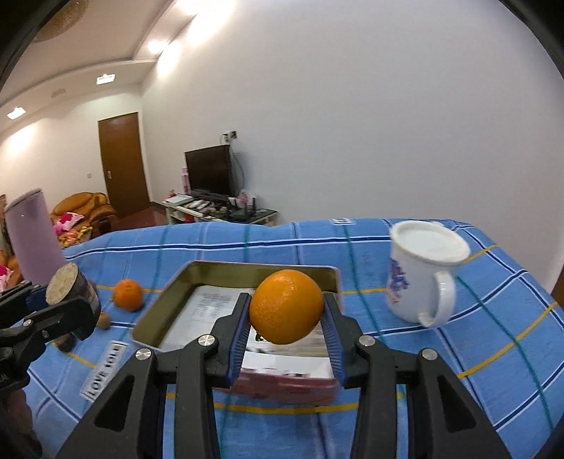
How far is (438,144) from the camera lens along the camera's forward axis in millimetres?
785

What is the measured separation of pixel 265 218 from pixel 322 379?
1504 millimetres

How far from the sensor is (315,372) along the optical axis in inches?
6.91

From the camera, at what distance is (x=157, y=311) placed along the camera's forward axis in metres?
0.21

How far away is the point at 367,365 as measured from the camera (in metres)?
0.07

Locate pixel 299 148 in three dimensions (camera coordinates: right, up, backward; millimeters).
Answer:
(99, 629, -1335)

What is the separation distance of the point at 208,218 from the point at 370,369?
1685 millimetres

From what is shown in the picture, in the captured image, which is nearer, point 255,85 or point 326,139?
point 326,139

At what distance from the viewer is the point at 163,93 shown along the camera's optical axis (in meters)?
2.28

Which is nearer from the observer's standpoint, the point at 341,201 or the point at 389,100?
the point at 389,100

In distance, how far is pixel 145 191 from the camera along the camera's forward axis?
3745mm

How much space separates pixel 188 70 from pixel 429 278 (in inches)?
114.26

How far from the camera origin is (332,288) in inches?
10.61

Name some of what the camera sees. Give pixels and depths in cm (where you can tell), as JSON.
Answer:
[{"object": "lilac cup", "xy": [34, 240]}, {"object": "taro", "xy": [63, 286]}, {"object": "open tin", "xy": [169, 304], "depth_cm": 23.5}, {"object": "white mug", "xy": [423, 272], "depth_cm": 18.3}]

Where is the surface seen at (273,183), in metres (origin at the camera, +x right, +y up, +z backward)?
(-0.090, 0.454, -1.602)

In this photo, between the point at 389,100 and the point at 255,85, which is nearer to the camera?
the point at 389,100

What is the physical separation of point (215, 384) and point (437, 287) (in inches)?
7.96

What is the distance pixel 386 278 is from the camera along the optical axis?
0.29 m
